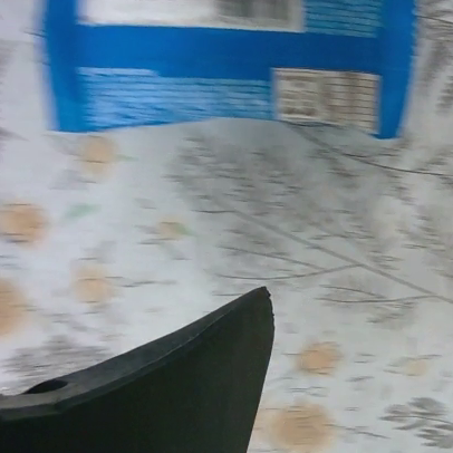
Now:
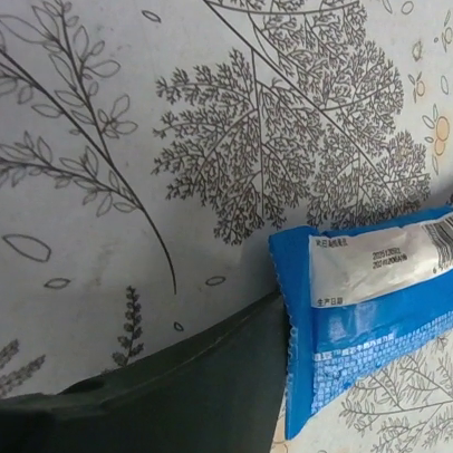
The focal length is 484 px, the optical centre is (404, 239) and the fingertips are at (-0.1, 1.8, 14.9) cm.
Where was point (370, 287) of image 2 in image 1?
[122, 13]
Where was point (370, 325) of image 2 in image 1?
[126, 52]
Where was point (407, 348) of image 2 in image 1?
[186, 100]
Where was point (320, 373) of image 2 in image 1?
[84, 86]
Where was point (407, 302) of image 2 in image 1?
[171, 44]
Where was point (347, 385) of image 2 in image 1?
[122, 115]
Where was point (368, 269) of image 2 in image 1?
out of view
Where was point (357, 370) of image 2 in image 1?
[122, 96]
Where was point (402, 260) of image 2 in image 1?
out of view
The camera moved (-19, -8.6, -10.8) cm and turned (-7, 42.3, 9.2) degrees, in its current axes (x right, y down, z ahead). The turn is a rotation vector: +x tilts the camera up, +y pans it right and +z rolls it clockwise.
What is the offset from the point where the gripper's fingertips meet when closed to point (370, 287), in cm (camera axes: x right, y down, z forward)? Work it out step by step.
Match in image 1: (122, 13)
Lens distortion: small
With the camera's turn undone = (122, 13) rotated by (7, -42.3, -9.2) degrees = (-1646, -478)
Parallax in x = -1646 - 370 = -2016 px
Pixels from centre = -1646 - 404 = -2050 px
Depth = (focal length × move right - pixels from centre × move ahead) / parallax = (484 × (-19) - (-2050) × (-10.8)) / (-2016) = (-9196 - 22140) / (-2016) = -31336 / (-2016) = 15.5 cm
Right of the camera = (x - centre x) × depth / focal length = (370 - 404) × 15.5 / 484 = -1.1 cm
Down from the camera = (y - centre y) × depth / focal length = (287 - 239) × 15.5 / 484 = 1.5 cm
Offset = (right, down, depth) - fingertips = (-1.1, 1.5, 15.5) - (-0.1, 1.8, 14.9) = (-1.0, -0.3, 0.6) cm
Between the fingers? maybe
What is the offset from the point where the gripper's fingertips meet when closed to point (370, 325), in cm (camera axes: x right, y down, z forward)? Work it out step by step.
Match in image 1: (126, 52)
Lens distortion: small
With the camera's turn undone = (126, 52) rotated by (7, -42.3, -9.2) degrees = (-1488, -302)
Parallax in x = -1488 - 370 = -1858 px
Pixels from centre = -1488 - 404 = -1892 px
Depth = (focal length × move right - pixels from centre × move ahead) / parallax = (484 × (-19) - (-1892) × (-10.8)) / (-1858) = (-9196 - 20433.6) / (-1858) = -29629.6 / (-1858) = 15.9 cm
Right of the camera = (x - centre x) × depth / focal length = (370 - 404) × 15.9 / 484 = -1.1 cm
Down from the camera = (y - centre y) × depth / focal length = (325 - 239) × 15.9 / 484 = 2.8 cm
Offset = (right, down, depth) - fingertips = (-1.1, 2.8, 15.9) - (-0.1, 1.8, 14.9) = (-1.0, 1.0, 1.0) cm
Between the fingers? maybe
